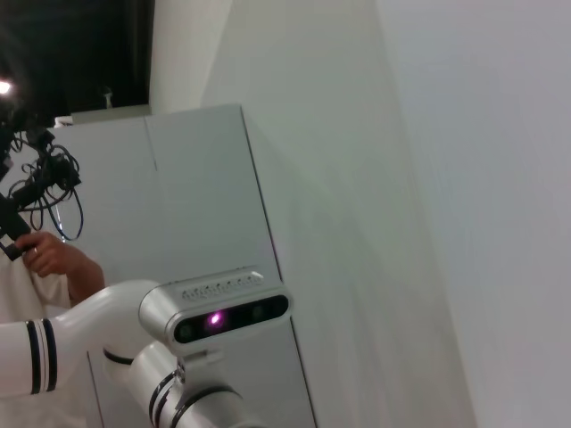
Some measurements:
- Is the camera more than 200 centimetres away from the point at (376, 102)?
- no
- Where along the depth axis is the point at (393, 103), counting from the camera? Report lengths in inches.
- 41.4 inches
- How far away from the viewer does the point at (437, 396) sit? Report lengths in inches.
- 44.6 inches
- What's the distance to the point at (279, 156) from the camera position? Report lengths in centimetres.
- 161.9 centimetres
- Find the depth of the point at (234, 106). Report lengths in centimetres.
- 184.6 centimetres
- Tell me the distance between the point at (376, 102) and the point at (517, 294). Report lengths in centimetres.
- 59.3 centimetres
